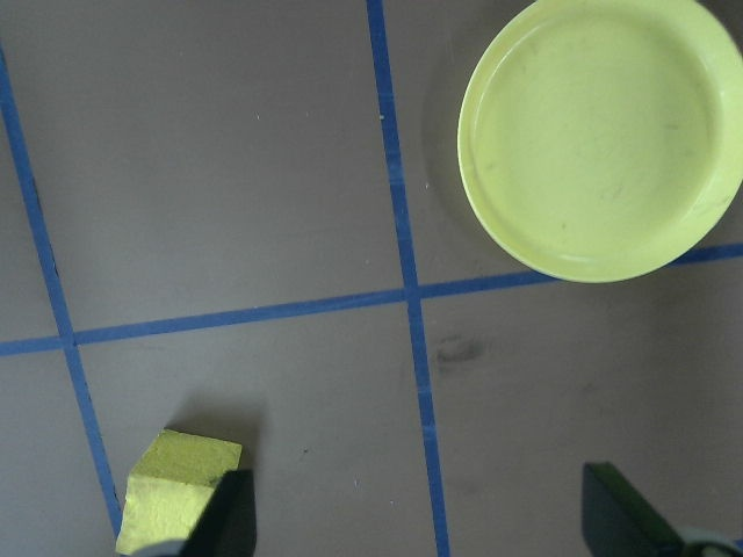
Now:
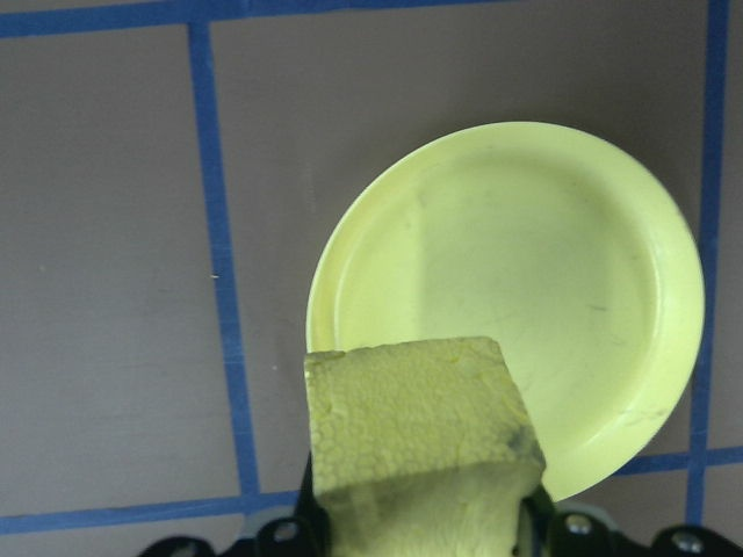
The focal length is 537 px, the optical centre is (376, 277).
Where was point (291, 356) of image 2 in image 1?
[439, 177]
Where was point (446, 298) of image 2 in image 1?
[554, 124]
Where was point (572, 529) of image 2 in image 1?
on the gripper
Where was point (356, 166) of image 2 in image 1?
[485, 27]
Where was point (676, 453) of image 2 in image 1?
[737, 244]
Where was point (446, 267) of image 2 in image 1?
[553, 100]
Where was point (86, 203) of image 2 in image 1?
[293, 68]
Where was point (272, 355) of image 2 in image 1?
[424, 177]
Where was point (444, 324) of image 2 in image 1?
[552, 145]
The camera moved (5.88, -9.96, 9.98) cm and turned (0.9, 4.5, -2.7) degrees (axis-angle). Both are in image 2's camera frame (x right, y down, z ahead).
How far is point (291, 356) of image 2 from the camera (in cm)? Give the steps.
Match in image 1: (439, 177)
Lens distortion: small
With the camera's turn undone = (439, 177) rotated by (-0.9, -4.5, 2.7) degrees = (401, 188)
Disparity in y = 188 - 356 = -168 px
Pixels from centre = 188 - 277 = -89 px
Depth = (focal length · move down - pixels from centre · move ahead) / disparity = (537 · (-9.96) - (-89) · 9.98) / (-168) = (-5348.52 - (-888.22)) / (-168) = -4460.3 / (-168) = 26.5 cm
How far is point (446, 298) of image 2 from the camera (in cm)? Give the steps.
Match in image 1: (554, 124)
Lens distortion: small
With the camera's turn undone = (554, 124) rotated by (-0.9, -4.5, 2.7) degrees = (514, 144)
Disparity in y = 144 - 298 = -154 px
Pixels from centre = 144 - 277 = -133 px
Depth = (focal length · move down - pixels from centre · move ahead) / disparity = (537 · (-9.96) - (-133) · 9.98) / (-154) = (-5348.52 - (-1327.34)) / (-154) = -4021.18 / (-154) = 26.1 cm
